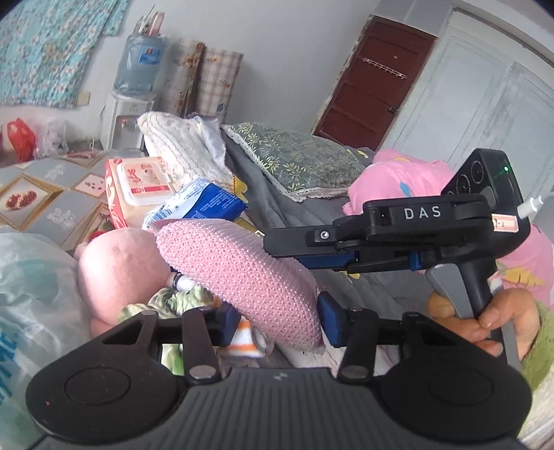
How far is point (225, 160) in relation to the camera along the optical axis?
463mm

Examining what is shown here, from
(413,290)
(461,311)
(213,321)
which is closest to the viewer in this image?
(213,321)

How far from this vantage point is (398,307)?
0.359 m

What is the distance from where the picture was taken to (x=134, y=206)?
0.967 ft

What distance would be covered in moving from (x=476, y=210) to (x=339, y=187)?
621mm

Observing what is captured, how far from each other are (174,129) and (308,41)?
2.002 m

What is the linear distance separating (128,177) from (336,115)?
2578 mm

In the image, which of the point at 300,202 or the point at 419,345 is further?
the point at 300,202

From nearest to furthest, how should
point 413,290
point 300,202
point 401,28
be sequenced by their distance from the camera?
1. point 413,290
2. point 300,202
3. point 401,28

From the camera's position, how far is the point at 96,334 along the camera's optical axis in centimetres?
14.1

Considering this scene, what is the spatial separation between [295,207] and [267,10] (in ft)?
5.943

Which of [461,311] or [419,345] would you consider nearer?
[419,345]

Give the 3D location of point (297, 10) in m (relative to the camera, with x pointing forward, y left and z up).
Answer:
(1.504, -0.118, 1.759)

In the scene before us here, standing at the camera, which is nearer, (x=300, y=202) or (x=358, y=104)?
(x=300, y=202)

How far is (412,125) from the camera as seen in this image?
6.830 feet

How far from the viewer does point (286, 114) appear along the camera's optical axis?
2.226 meters

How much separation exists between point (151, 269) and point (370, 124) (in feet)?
8.514

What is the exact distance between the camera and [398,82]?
6.709 ft

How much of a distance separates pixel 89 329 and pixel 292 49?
2267 millimetres

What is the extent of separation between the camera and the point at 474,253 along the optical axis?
13.8 cm

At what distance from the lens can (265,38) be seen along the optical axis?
155.1 cm

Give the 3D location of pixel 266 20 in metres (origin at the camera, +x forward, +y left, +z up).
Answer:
(1.437, 0.121, 1.548)

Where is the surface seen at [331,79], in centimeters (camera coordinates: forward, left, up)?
(228.8, -49.7, 154.7)
